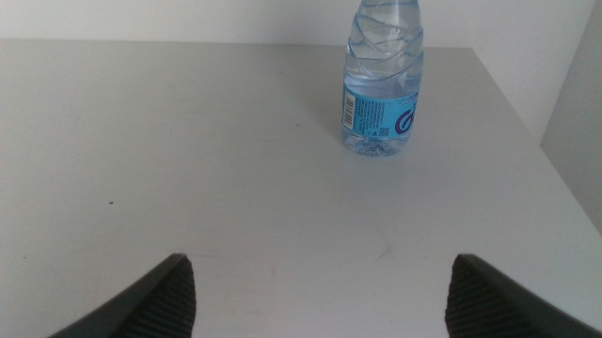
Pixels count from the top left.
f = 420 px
In the wrist camera image, pointing straight at the bottle requires the gripper to move up.
To line the gripper up with the bottle, it needs to move 0.059 meters right.
The approach depth from the fingertips to the bottle is about 0.240 meters.
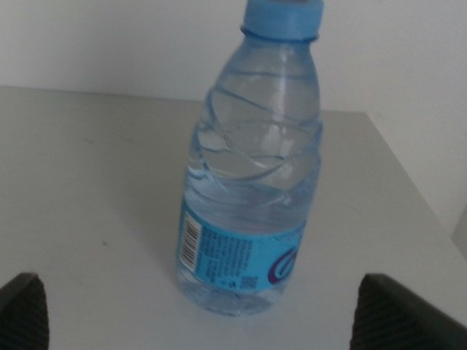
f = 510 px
In the wrist camera image, pointing straight at the blue cap requires the gripper to move up.
To line the gripper up with the bottle, it needs to move 0.026 meters right.
The approach depth from the fingertips to the blue cap is about 0.106 meters.
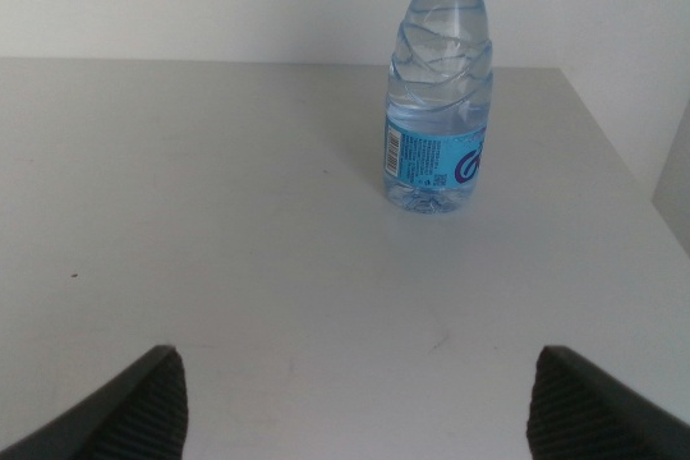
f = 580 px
In the wrist camera image, pointing straight at the bottle requires the gripper to move up.
To line the gripper up with the bottle, it needs to move 0.056 meters right.
The approach depth from the fingertips to the bottle is about 0.244 meters.
